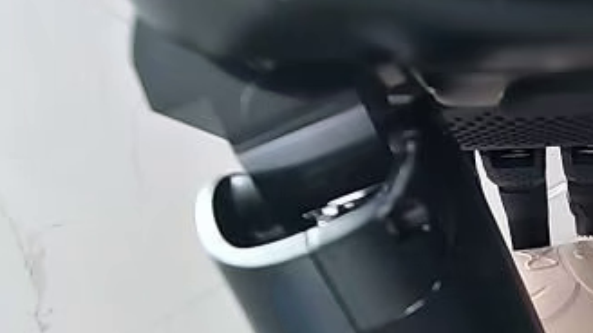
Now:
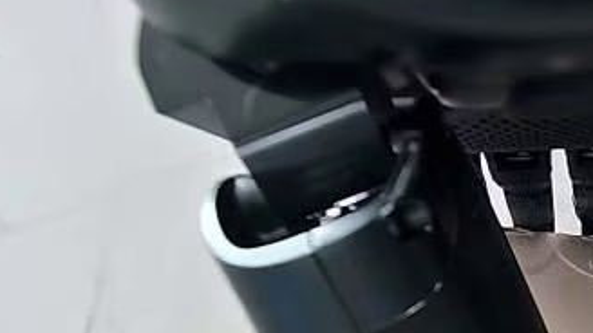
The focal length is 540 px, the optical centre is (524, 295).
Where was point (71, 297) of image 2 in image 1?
out of view
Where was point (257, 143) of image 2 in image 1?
on the gripper
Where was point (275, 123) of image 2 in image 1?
on the gripper
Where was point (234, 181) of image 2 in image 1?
on the gripper
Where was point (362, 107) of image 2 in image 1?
on the gripper
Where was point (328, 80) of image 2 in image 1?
on the gripper
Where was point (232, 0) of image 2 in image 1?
on the gripper
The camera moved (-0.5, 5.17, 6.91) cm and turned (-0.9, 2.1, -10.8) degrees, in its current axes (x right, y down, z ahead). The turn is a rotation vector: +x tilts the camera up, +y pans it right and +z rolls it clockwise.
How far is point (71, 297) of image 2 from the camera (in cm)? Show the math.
Same point in image 1: out of view, so can't triangulate
Depth by eye ≈ 91.3 cm
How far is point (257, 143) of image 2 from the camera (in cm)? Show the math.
Same point in image 1: it moves with the camera, so can't triangulate
Depth by eye ≈ 5.5 cm
